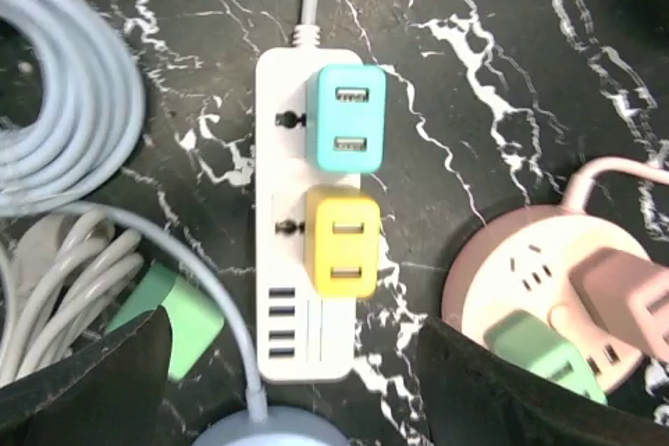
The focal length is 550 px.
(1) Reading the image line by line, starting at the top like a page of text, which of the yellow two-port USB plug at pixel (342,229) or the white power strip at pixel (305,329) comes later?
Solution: The white power strip.
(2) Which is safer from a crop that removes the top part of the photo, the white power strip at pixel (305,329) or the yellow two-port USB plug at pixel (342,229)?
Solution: The white power strip.
